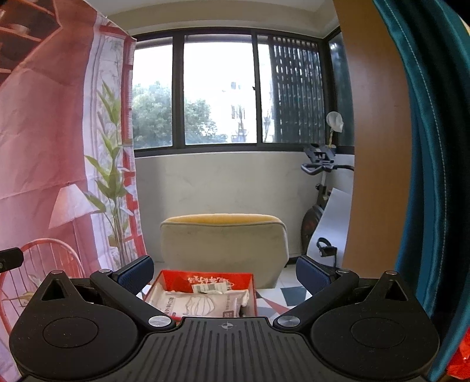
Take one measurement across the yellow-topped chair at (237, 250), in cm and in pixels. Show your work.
True span: about 45.4 cm
Edges: (161, 250), (287, 251)
Span in the image = sqrt((287 - 161)^2 + (251 - 250)^2) = 126 px
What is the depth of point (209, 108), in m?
1.875
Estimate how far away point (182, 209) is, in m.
1.924
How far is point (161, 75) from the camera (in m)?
1.773
